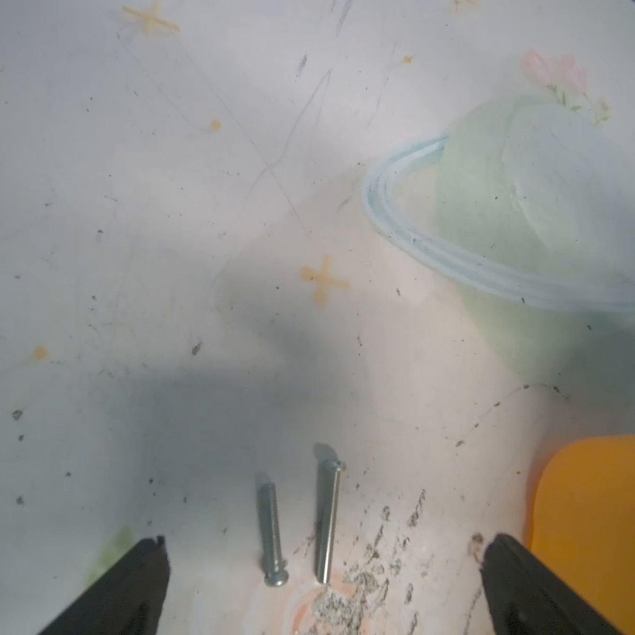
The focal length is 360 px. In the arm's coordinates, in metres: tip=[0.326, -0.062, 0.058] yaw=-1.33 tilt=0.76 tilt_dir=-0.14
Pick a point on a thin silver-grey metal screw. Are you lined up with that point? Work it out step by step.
Thin silver-grey metal screw: pixel (333, 466)
Where the gripper would land if lowered straight down: (282, 503)
Error right in the picture: about 0.022 m
Error up in the picture: about 0.012 m
Picture right, in the arm's axes = (cos(yaw), sin(yaw)) = (cos(-1.33), sin(-1.33)) = (0.238, -0.971)
Picture up, in the arm's axes = (-sin(yaw), cos(yaw)) = (0.971, 0.238)
Move = error right * picture right + error up * picture up = 0.022 * (0.238, -0.971) + 0.012 * (0.971, 0.238) = (0.017, -0.019) m
Goal = tip + move = (0.326, -0.062) + (0.017, -0.019) = (0.343, -0.081) m
Length of the move = sqrt(0.017^2 + (-0.019)^2) = 0.025 m
Lined up (within 0.02 m)? 0.025 >= 0.02, so no
